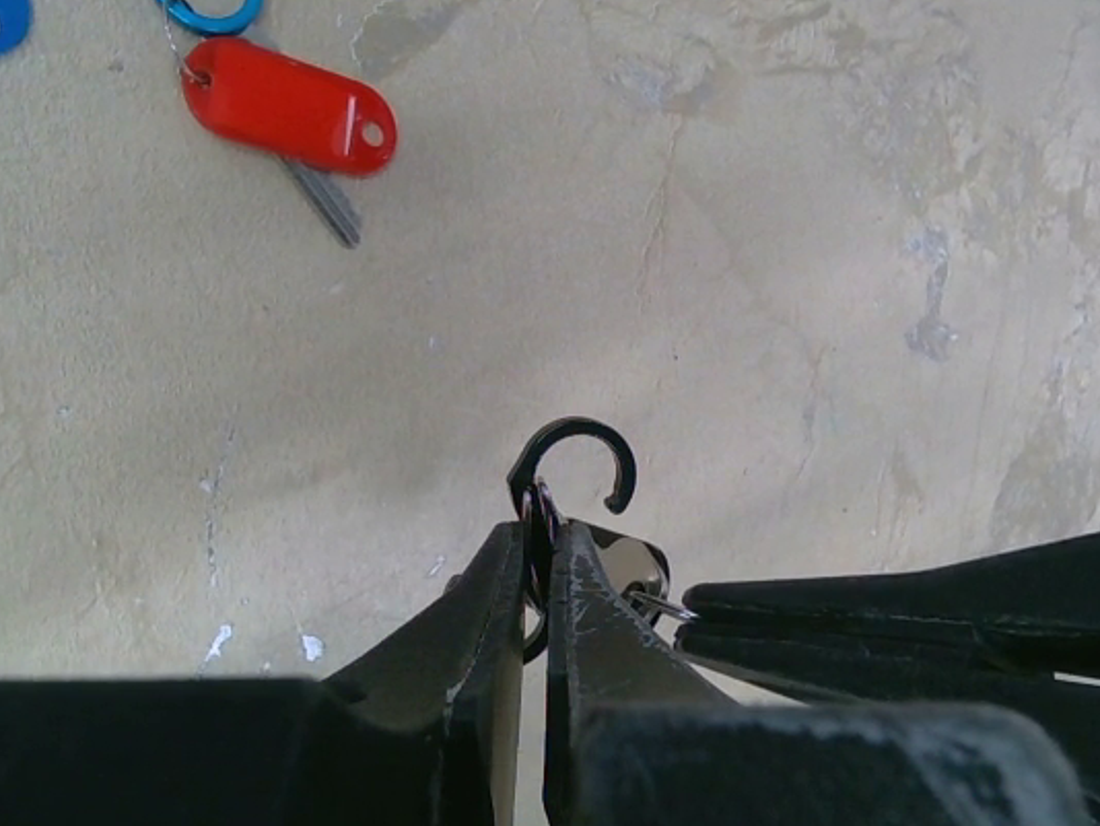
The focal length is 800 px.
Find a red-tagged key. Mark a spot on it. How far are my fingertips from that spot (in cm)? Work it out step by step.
Where the fingertips would meet: pixel (542, 543), depth ≈ 14.8 cm
Red-tagged key: pixel (258, 97), depth ≈ 17.6 cm
Ahead = object depth - fingertip depth = 17.6 - 14.8 = 2.8 cm
Right of the fingertips ≈ -6.4 cm
Down from the fingertips ≈ -9.3 cm
Total distance = √(ahead² + right² + down²) = √(2.8² + (-6.4)² + (-9.3)²) = 11.6 cm
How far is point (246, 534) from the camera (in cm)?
18.6
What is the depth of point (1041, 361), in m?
0.40
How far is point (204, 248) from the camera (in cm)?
17.6
